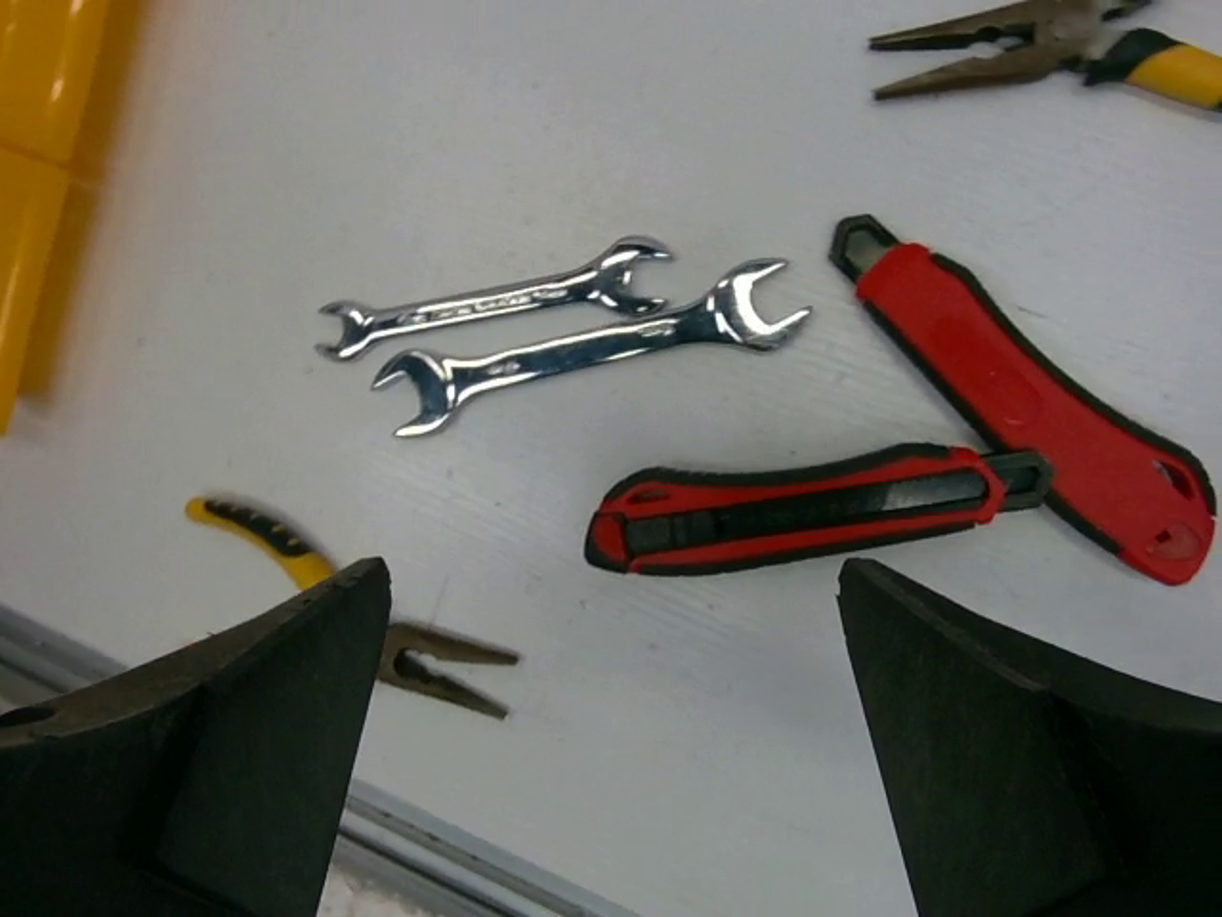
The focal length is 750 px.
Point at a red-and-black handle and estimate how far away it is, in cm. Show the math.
Location: (663, 524)
Opposite edges: (588, 530), (1046, 486)
Size in the image = √((1046 - 588)² + (530 - 486)²) = 460 px
Real size ≈ 15.5 cm
Distance = focal length × real size / size in the image = 750 × 15.5 / 460 = 25.3 cm
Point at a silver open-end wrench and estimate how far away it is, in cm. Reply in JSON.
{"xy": [600, 281], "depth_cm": 28.3}
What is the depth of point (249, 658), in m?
0.095
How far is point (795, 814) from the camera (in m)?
0.285
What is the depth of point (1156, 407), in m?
0.249
